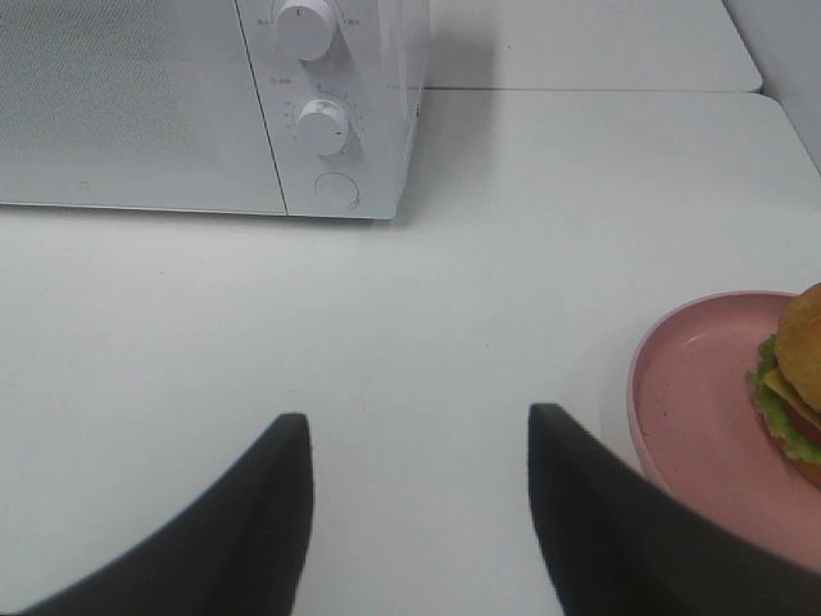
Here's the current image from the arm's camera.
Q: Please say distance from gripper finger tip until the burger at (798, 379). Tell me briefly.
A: Close to 313 millimetres.
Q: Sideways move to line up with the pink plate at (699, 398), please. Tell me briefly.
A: For the pink plate at (699, 398): 189 millimetres to the right.
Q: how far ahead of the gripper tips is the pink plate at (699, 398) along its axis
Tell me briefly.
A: Approx. 253 millimetres.
